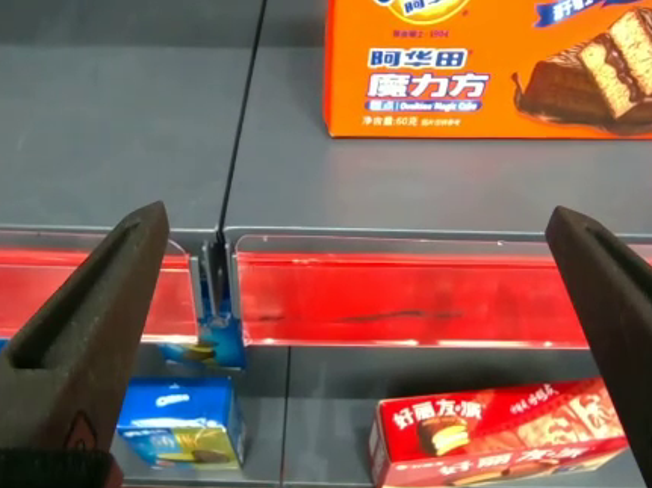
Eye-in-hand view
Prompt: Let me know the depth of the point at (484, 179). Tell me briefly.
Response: Close to 22.0 centimetres.

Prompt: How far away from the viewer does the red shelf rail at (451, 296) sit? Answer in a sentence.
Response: That's 20.7 centimetres.

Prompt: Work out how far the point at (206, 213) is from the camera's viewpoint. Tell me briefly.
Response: Depth: 20.7 centimetres.

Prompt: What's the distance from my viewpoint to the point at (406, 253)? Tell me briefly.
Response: Looks like 20.1 centimetres.

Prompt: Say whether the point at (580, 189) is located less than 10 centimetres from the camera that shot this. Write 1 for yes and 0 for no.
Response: 0

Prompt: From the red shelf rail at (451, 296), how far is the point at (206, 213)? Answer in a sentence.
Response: I'd say 10.8 centimetres.

